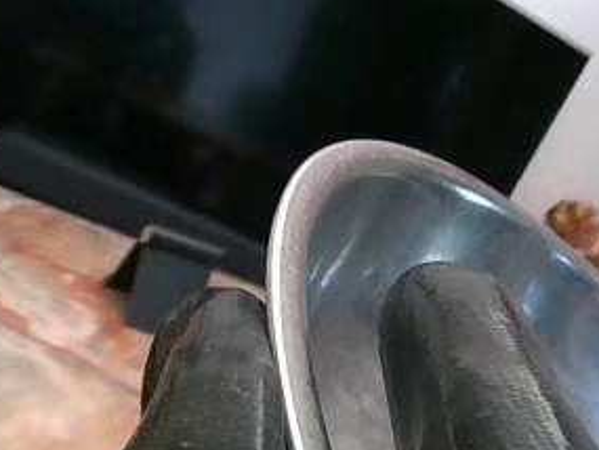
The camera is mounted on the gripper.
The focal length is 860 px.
<question>How much more distant from the viewpoint is pixel (589,314) than pixel (549,438)?</question>
<answer>143 millimetres.</answer>
<question>Could you estimate how far pixel (539,356) is from the camera?</question>
<answer>82 millimetres.</answer>
<question>What's the depth to pixel (352,238)?</question>
<answer>154 millimetres.</answer>
<question>How far does pixel (549,251) lie from the point of view of this shot?</question>
<answer>203 millimetres.</answer>
